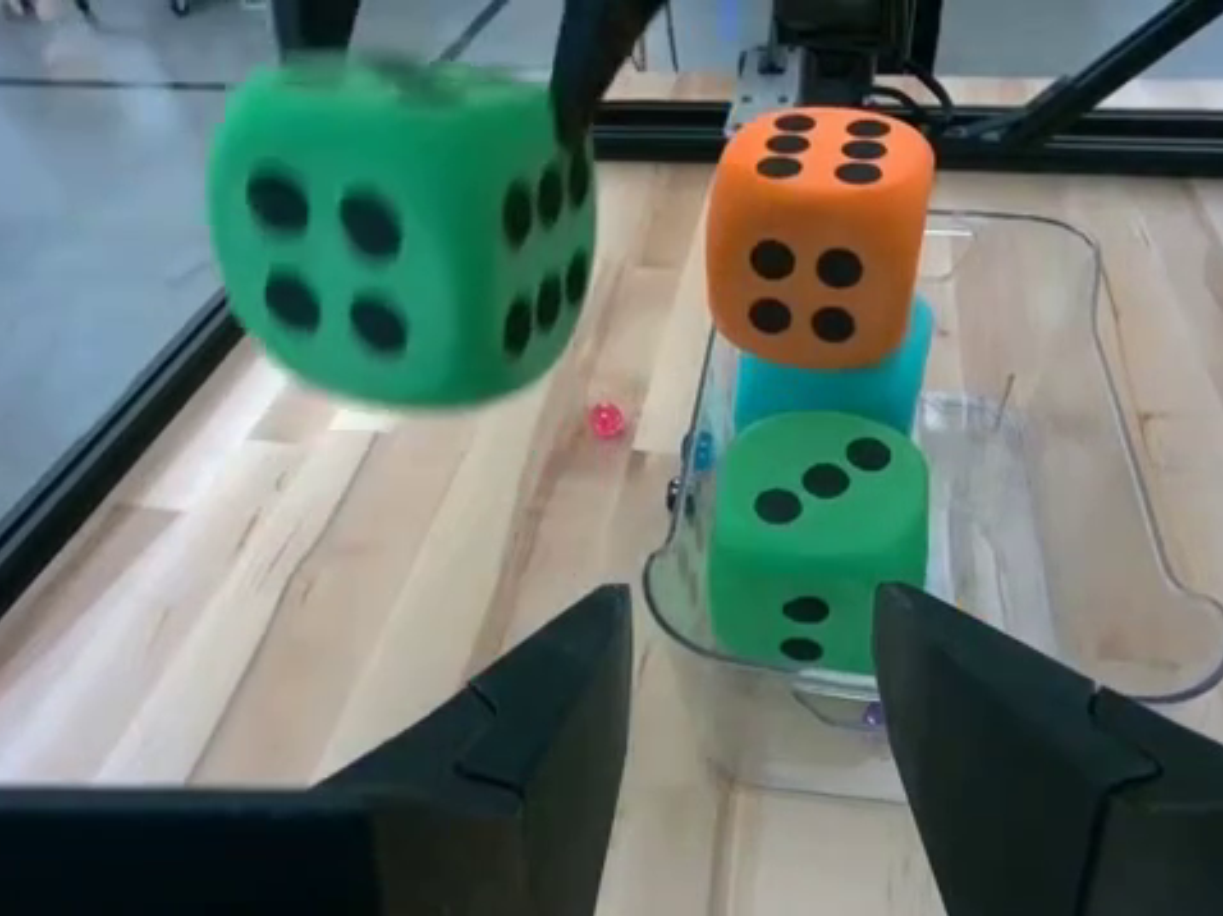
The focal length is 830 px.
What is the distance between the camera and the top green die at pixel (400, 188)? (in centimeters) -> The depth is 18.2 centimeters.
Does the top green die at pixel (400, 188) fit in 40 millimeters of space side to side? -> no
